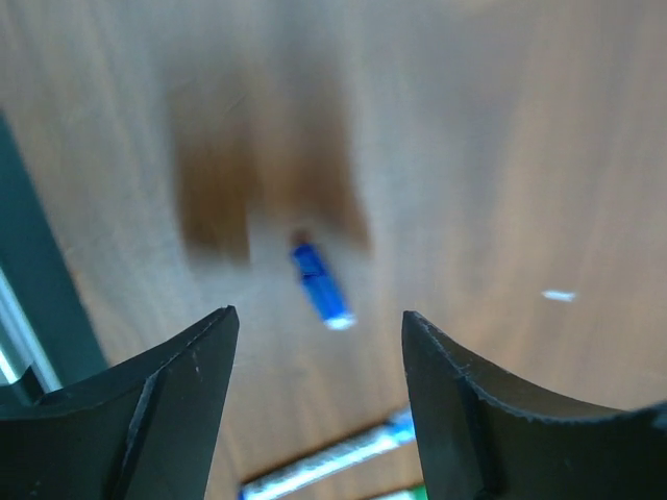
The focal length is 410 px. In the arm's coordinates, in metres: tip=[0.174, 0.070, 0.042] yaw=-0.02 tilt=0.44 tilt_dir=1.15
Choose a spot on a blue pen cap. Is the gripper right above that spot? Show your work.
Blue pen cap: pixel (323, 291)
Going straight down, the gripper lands at: (310, 293)
Error right in the image ≈ 0.005 m
Error up in the image ≈ 0.000 m
Image right, in the arm's axes = (cos(yaw), sin(yaw)) = (cos(-0.02), sin(-0.02)) = (1.000, -0.020)
Image up, in the arm's axes = (-sin(yaw), cos(yaw)) = (0.020, 1.000)
Move = error right × image right + error up × image up = 0.005 × (1.000, -0.020) + 0.000 × (0.020, 1.000) = (0.005, 0.000) m
New position = tip + move = (0.174, 0.070) + (0.005, 0.000) = (0.179, 0.070) m
Distance to move = √(0.005² + 0.000²) = 0.005 m
Lined up (within 0.02 m)? 0.005 < 0.02, so yes
